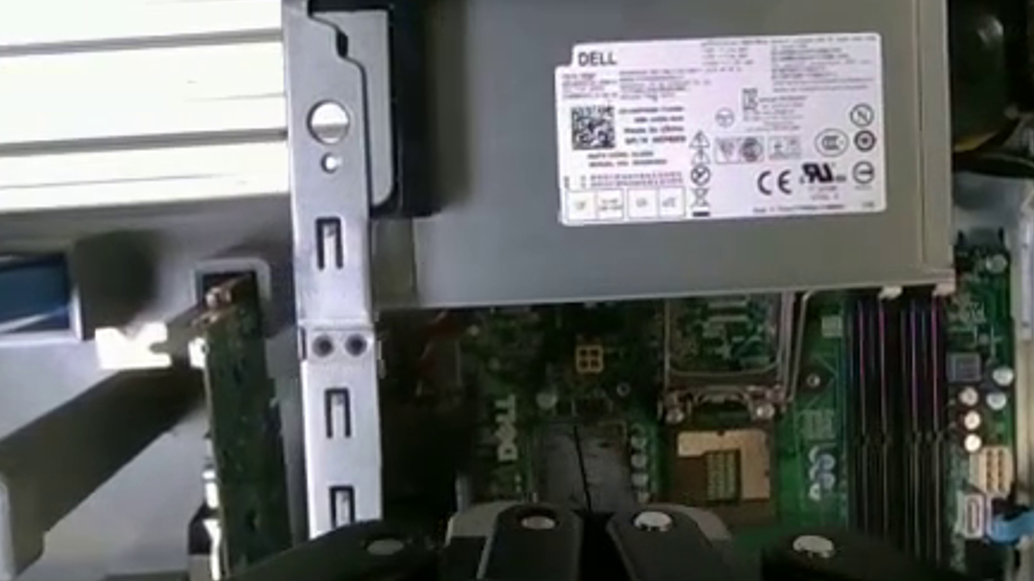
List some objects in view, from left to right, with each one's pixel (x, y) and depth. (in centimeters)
green circuit board: [246, 441]; 31.9 cm
green circuit board: [732, 408]; 37.0 cm
green motherboard: [892, 417]; 36.8 cm
green circuit board: [980, 329]; 37.2 cm

